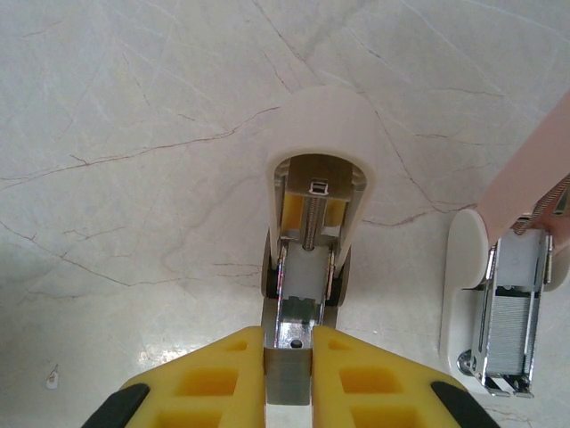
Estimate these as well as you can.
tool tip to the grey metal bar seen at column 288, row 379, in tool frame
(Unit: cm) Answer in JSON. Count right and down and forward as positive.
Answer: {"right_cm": 0.0, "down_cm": 0.5, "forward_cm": -0.6}
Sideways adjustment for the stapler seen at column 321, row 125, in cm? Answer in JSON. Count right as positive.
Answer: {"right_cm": 0.6}
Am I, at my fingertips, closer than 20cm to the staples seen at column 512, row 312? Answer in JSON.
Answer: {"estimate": true}
